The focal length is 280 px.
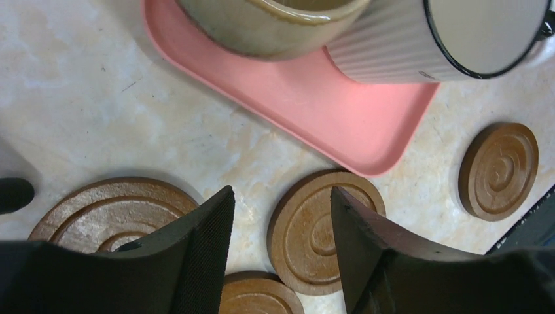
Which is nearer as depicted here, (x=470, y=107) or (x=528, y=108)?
(x=470, y=107)

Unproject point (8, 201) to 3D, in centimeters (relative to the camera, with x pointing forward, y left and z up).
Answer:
(14.4, 14.1, -2.3)

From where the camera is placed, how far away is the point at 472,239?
32.4 cm

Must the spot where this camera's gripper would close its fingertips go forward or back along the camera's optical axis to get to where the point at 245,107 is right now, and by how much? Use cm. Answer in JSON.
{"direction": "forward", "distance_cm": 4.3}

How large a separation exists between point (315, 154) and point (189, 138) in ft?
0.318

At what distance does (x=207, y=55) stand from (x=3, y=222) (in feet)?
0.500

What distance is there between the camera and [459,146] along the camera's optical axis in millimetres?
286

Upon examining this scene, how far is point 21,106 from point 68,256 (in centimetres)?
16.7

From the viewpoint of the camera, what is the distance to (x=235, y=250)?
21.6cm

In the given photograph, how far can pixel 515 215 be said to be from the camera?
346mm

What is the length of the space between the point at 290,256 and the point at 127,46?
185 mm

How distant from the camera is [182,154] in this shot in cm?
18.9

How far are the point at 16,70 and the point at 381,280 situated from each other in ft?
0.657

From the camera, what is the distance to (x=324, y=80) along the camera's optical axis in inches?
8.52

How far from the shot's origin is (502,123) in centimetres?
30.4

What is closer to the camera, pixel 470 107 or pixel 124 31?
pixel 124 31

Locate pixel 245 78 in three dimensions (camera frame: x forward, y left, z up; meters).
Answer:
(0.195, 0.025, 0.054)

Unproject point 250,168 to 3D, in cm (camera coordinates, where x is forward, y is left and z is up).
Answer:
(20.8, 2.3, -0.8)

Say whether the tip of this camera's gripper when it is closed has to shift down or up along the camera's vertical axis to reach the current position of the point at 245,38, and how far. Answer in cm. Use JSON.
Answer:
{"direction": "up", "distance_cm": 6.9}

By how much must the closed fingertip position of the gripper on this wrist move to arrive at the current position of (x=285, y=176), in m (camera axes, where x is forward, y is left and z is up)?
(0.071, -0.003, 0.004)

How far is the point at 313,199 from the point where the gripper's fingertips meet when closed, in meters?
0.080

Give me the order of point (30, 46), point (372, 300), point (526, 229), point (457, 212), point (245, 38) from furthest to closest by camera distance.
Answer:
point (526, 229), point (457, 212), point (30, 46), point (245, 38), point (372, 300)

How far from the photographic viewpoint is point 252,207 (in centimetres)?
21.5

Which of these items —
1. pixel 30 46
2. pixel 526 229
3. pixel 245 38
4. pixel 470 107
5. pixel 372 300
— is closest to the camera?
pixel 372 300

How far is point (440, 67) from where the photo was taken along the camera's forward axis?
13.6 cm

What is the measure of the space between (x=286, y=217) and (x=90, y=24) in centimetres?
17.4

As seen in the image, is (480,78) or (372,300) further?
(480,78)
